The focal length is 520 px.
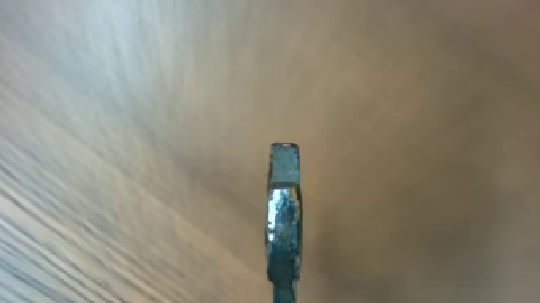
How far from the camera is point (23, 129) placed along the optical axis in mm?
148

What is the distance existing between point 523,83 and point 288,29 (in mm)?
72

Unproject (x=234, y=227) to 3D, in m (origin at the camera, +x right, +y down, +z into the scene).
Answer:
(-0.010, 0.023, 0.152)

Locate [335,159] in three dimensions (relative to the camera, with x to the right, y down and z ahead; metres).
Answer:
(0.020, 0.003, 0.153)

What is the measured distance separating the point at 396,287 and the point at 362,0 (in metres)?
0.086

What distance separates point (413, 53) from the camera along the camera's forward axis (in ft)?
0.498

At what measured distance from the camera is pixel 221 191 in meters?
0.151

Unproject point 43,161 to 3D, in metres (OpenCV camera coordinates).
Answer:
(-0.064, 0.003, 0.149)

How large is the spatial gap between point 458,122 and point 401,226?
0.035 m

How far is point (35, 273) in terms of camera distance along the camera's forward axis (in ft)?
0.493

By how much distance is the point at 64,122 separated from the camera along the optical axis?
14.9 cm

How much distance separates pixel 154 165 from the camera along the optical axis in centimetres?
15.0

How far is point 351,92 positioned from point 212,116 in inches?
1.61

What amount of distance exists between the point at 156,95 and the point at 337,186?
58mm

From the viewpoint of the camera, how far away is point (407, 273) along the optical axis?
15.5cm

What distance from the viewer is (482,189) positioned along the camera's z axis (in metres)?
0.155

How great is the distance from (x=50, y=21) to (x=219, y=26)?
1.82 inches

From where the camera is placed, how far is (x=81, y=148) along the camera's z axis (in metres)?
0.149
